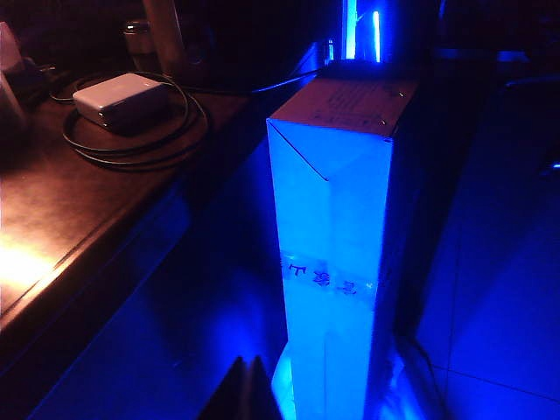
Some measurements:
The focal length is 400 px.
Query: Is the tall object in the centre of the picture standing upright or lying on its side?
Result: It is standing upright.
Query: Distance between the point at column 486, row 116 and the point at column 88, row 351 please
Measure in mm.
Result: approximately 2187mm
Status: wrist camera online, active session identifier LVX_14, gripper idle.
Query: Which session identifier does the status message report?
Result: LVX_14
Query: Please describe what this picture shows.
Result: A dimly lit room with strong blue lighting contains a tall taped carton standing beside a wooden surface that holds a white power adapter and a coiled dark cable.
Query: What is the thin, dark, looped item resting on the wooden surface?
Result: A coiled cable
